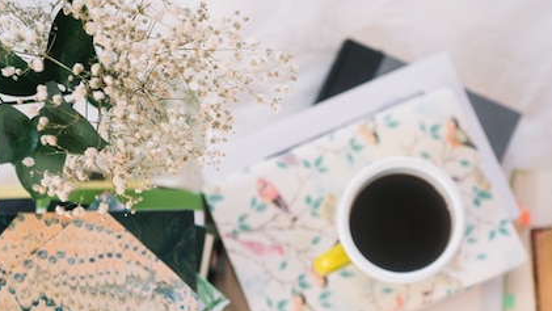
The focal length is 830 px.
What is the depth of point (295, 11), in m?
0.681
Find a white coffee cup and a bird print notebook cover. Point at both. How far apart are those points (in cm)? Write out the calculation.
White coffee cup: pixel (397, 222), depth: about 57.8 cm
Bird print notebook cover: pixel (306, 227), depth: about 61.1 cm
Gap in the image plane: about 6.4 cm
Depth gap = 61.1 - 57.8 = 3.3 cm
Distance = sqrt(gap in the image plane^2 + depth gap^2) = sqrt(6.4^2 + 3.3^2) = 7.2 cm
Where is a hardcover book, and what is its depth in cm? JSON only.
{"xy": [497, 131], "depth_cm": 67.9}
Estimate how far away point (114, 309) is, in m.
0.487
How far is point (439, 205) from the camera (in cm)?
57.6
